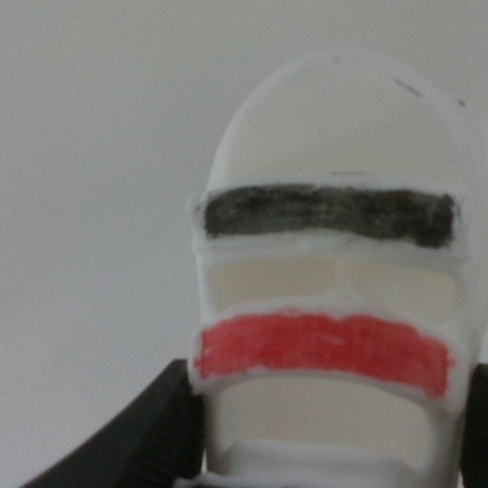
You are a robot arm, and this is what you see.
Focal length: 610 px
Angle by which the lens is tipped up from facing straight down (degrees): 3
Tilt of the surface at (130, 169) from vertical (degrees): 90
